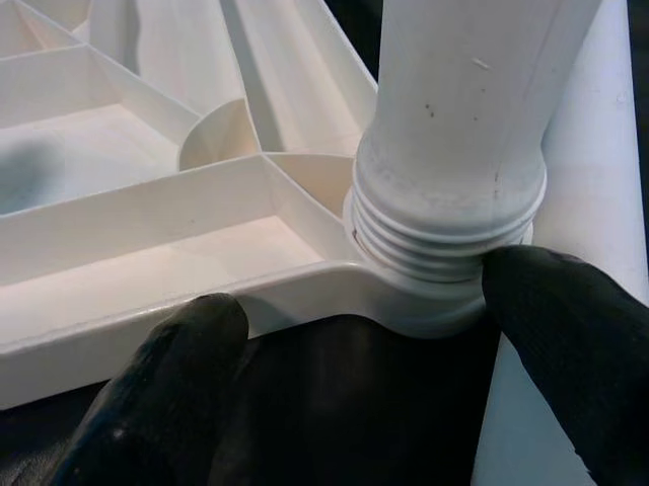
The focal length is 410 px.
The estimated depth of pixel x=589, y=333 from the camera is six centimetres.
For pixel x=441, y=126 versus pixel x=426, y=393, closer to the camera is pixel x=441, y=126.
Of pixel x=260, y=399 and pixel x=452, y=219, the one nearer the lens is pixel x=452, y=219.
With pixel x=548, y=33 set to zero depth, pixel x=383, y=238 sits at three centimetres.
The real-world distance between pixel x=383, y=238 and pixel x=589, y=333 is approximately four centimetres.
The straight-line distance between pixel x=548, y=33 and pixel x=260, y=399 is ten centimetres.
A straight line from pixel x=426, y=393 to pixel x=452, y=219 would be six centimetres long.
